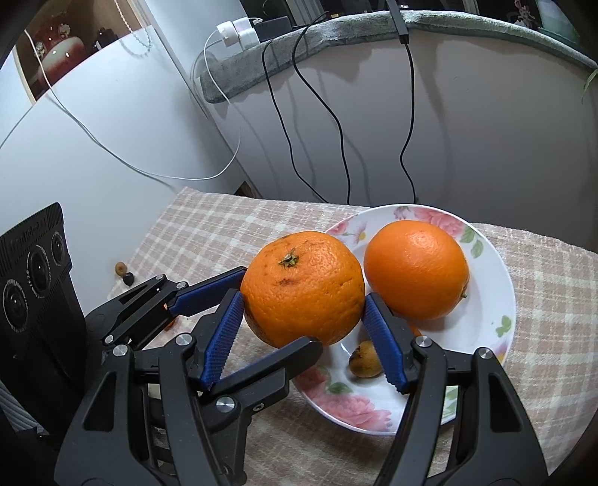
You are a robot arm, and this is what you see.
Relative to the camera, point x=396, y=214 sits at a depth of 7 inches.
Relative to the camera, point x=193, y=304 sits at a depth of 5 inches.
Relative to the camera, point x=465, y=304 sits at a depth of 5 inches.
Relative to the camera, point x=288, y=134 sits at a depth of 17 inches.
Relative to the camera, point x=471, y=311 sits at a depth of 5 inches.
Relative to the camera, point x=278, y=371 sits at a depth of 3 inches.
